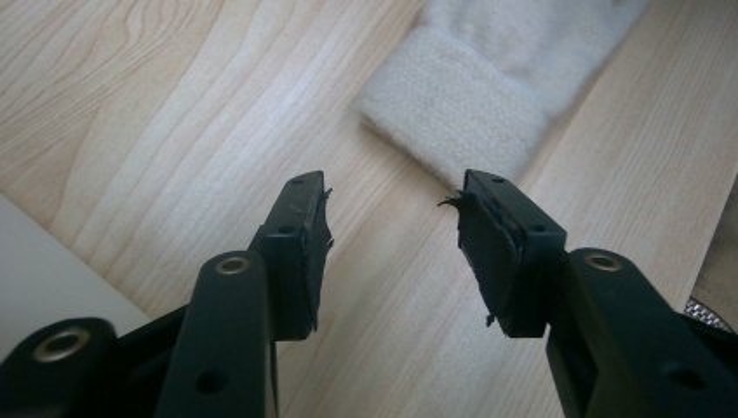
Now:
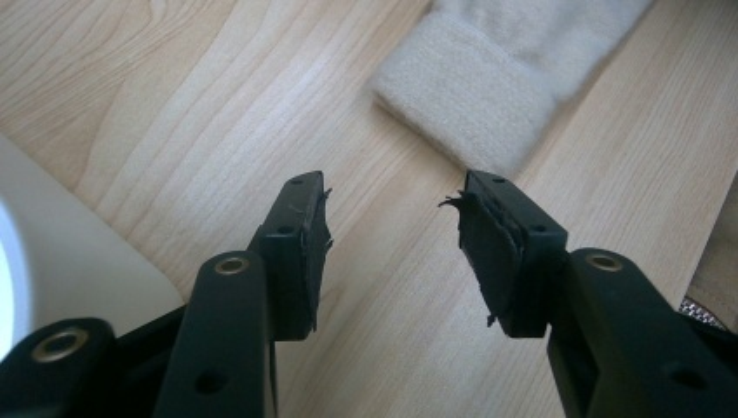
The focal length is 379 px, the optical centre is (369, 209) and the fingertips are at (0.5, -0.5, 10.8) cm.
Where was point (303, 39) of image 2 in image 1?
[286, 56]
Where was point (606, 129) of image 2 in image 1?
[600, 143]
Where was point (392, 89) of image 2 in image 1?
[378, 111]
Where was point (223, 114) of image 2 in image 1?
[205, 139]
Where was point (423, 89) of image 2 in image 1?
[411, 110]
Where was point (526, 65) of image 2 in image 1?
[516, 81]
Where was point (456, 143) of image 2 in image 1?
[446, 166]
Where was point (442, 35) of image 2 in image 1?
[430, 52]
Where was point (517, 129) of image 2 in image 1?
[509, 149]
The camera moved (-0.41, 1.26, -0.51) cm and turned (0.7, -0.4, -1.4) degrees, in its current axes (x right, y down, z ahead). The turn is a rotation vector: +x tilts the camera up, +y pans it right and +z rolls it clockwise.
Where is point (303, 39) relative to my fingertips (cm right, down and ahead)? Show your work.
Match in image 1: (286, 56)
Lens distortion: small
Corrected for the turn = (286, 56) rotated by (-0.7, 0.4, 1.4) degrees = (293, 60)
Parallax in y = 60 − 39 = 21 px
Pixels from centre = 60 − 209 = -149 px
Depth = (focal length × move down − pixels from centre × move ahead) / parallax = (379 × 1.26 − (-149) × (-0.51)) / 21 = (477.54 − 75.99) / 21 = 401.55 / 21 = 19.1 cm
Right of the camera = (x − centre x) × depth / focal length = (303 − 369) × 19.1 / 379 = -3.3 cm
Down from the camera = (y − centre y) × depth / focal length = (39 − 209) × 19.1 / 379 = -8.6 cm
Offset = (right, down, depth) − fingertips = (-3.3, -8.6, 19.1) − (0.5, -0.5, 10.8) = (-3.8, -8.1, 8.3) cm
Between the fingers? no
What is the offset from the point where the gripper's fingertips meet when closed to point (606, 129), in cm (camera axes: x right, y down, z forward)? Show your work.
Match in image 1: (600, 143)
Lens distortion: small
Corrected for the turn = (600, 143) rotated by (-0.7, 0.4, 1.4) degrees = (605, 153)
Parallax in y = 153 − 129 = 24 px
Pixels from centre = 153 − 209 = -56 px
Depth = (focal length × move down − pixels from centre × move ahead) / parallax = (379 × 1.26 − (-56) × (-0.51)) / 24 = (477.54 − 28.56) / 24 = 448.98 / 24 = 18.7 cm
Right of the camera = (x − centre x) × depth / focal length = (606 − 369) × 18.7 / 379 = 11.7 cm
Down from the camera = (y − centre y) × depth / focal length = (129 − 209) × 18.7 / 379 = -3.9 cm
Offset = (right, down, depth) − fingertips = (11.7, -3.9, 18.7) − (0.5, -0.5, 10.8) = (11.2, -3.4, 7.9) cm
Between the fingers? no
